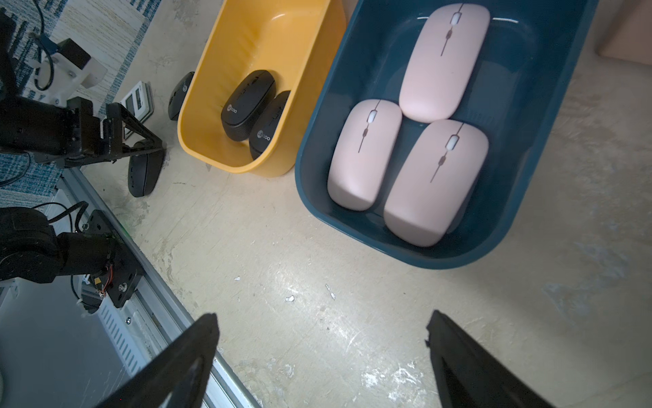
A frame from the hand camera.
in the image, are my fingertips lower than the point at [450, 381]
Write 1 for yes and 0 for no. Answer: 0
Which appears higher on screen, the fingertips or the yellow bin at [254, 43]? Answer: the yellow bin at [254, 43]
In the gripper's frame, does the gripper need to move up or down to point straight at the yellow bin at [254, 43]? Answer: up
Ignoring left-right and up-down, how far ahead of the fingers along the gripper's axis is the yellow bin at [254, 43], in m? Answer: 0.339 metres
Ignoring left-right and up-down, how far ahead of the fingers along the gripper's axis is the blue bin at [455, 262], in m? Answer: 0.054 metres
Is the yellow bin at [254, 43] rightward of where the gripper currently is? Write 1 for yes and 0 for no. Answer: 0
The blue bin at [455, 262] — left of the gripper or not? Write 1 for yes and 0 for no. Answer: 0
